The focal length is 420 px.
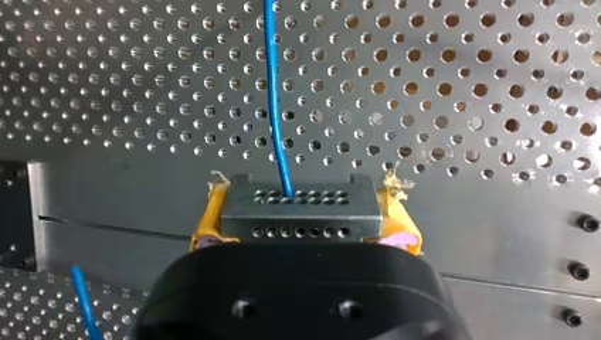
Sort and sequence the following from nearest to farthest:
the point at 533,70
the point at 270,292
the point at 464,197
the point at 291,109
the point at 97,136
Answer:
the point at 270,292 → the point at 533,70 → the point at 464,197 → the point at 291,109 → the point at 97,136

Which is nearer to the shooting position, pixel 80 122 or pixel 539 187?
pixel 539 187

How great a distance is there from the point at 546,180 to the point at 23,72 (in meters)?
0.396

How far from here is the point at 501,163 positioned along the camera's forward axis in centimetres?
25.8

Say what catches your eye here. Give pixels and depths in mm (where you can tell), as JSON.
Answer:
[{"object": "dark grey block connector", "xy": [301, 211], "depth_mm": 110}, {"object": "thin blue cable", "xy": [274, 91]}]

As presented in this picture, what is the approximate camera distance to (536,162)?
9.96 inches

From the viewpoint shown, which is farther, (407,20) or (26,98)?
(26,98)

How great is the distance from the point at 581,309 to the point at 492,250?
6.2 cm

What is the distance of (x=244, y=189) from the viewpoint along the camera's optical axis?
121 millimetres

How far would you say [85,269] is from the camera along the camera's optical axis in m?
0.368

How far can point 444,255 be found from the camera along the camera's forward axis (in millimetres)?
278

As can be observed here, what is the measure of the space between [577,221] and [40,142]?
1.315ft

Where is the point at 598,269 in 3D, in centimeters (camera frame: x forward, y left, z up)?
(25.3, -17.9, -5.7)

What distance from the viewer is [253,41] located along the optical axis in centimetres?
29.0

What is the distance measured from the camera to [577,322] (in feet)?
0.854

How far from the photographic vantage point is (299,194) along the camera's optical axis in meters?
0.117

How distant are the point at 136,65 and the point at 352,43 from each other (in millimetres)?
163

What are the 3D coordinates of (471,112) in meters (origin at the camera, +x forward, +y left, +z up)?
(0.258, -0.104, 0.038)
